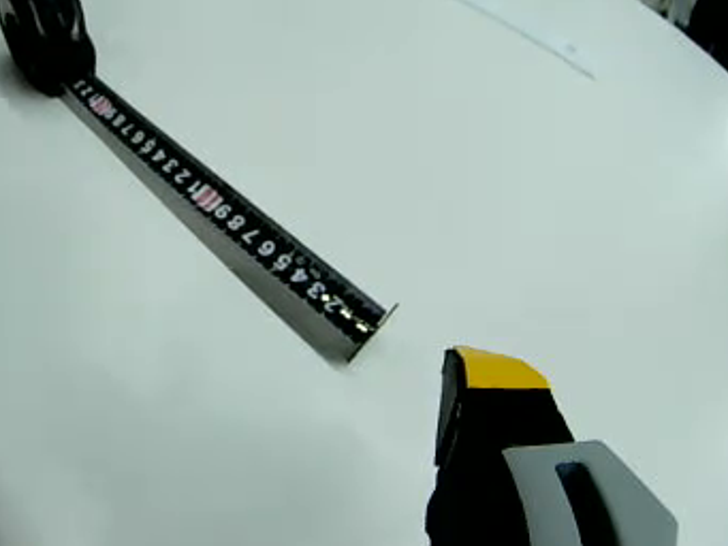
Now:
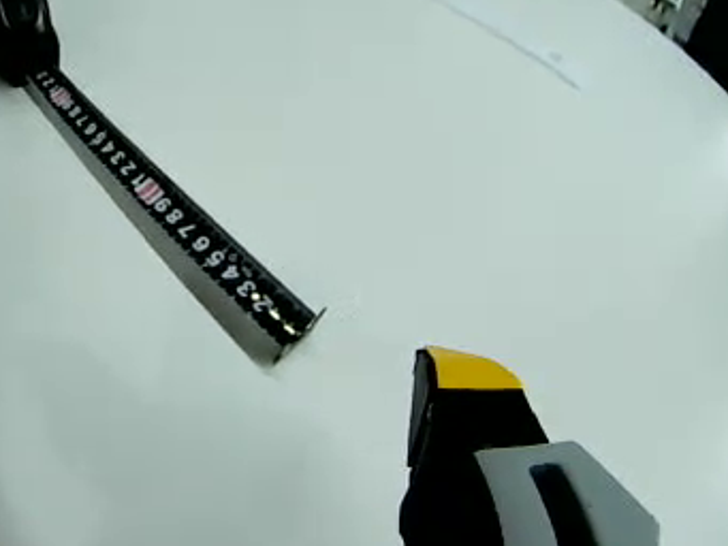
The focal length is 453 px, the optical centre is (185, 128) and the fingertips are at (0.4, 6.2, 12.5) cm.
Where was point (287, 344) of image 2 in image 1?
[360, 342]
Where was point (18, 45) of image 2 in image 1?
[52, 55]
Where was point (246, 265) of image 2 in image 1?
[314, 267]
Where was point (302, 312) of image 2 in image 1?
[372, 310]
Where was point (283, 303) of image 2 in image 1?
[354, 302]
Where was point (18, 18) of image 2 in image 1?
[55, 26]
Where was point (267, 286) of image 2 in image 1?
[337, 287]
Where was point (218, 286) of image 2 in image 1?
[289, 289]
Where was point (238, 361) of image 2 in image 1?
[307, 360]
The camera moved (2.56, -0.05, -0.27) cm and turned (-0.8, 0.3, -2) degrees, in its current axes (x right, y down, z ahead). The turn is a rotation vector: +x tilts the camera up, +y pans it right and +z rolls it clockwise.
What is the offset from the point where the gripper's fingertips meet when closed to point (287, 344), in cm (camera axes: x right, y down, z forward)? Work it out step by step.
Same point in image 1: (360, 342)
Lens distortion: too large to triangulate
Depth ≈ 16.0 cm
Right of the camera ≈ 4.0 cm
Down from the camera ≈ 8.4 cm
Offset = (right, down, depth) - fingertips = (4.0, 8.4, 16.0) - (0.4, 6.2, 12.5) = (3.6, 2.2, 3.5) cm
Between the fingers? no
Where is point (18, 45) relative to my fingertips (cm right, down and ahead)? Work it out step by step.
Same point in image 1: (52, 55)
Lens distortion: too large to triangulate
Depth ≈ 28.2 cm
Right of the camera ≈ -11.1 cm
Down from the camera ≈ -5.5 cm
Offset = (right, down, depth) - fingertips = (-11.1, -5.5, 28.2) - (0.4, 6.2, 12.5) = (-11.5, -11.7, 15.7) cm
Between the fingers? no
